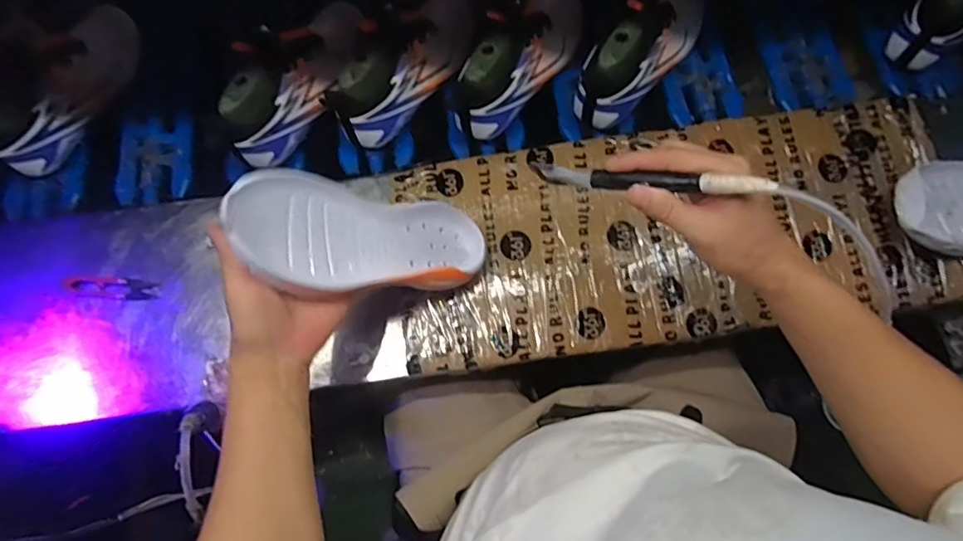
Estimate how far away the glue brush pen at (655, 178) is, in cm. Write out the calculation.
Edge pixels: (538, 175), (780, 188)
True size across the line of sight ≈ 17.8 cm
Size in pixels = √((780 - 538)² + (188 - 175)²) = 242 px
Focal length ≈ 540 px
Depth = focal length · true size / size in pixels = 540 · 17.8 / 242 = 39.7 cm
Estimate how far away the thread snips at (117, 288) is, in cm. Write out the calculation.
Edge pixels: (63, 283), (155, 292)
True size across the line of sight ≈ 10.2 cm
Size in pixels = √((155 - 63)² + (292 - 283)²) = 92 px
Depth = focal length · true size / size in pixels = 540 · 10.2 / 92 = 59.9 cm
